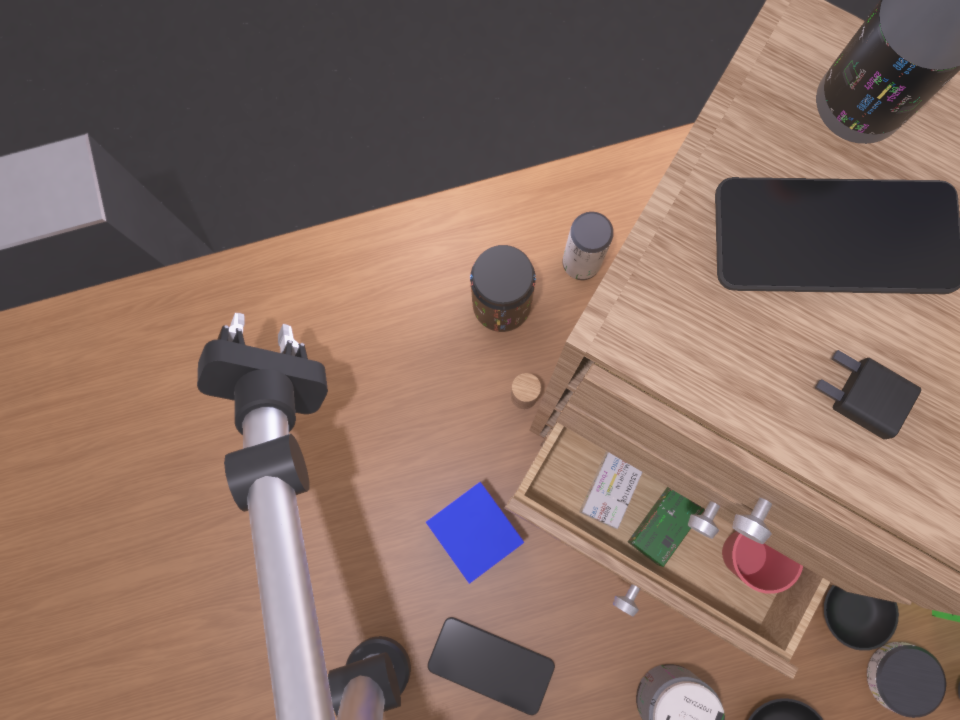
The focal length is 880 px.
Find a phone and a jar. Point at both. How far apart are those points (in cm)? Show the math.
Phone: at (491, 666), depth ≈ 110.2 cm
Jar: at (502, 288), depth ≈ 104.0 cm
Gap across the image ≈ 47.1 cm
Depth gap = 110.2 - 104.0 = 6.2 cm
Total distance = √(gap across the image² + depth gap²) = √(47.1² + 6.2²) = 47.5 cm
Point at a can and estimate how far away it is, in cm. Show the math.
Position in the image: (906, 679)
Edges: (891, 710), (922, 648)
Span in pixels = √((922 - 891)² + (710 - 648)²) = 69 px
Real span ≈ 8.4 cm
Depth = focal length · real span / span in pixels = 880 · 8.4 / 69 = 107.1 cm
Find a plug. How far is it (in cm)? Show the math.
Position in the image: (872, 396)
Edges: (850, 419), (882, 365)
Span in pixels = √((882 - 850)² + (419 - 365)²) = 63 px
Real span ≈ 3.9 cm
Depth = focal length · real span / span in pixels = 880 · 3.9 / 63 = 54.5 cm
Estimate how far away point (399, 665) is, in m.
1.078
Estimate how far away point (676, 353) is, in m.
0.567
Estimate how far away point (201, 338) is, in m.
1.190
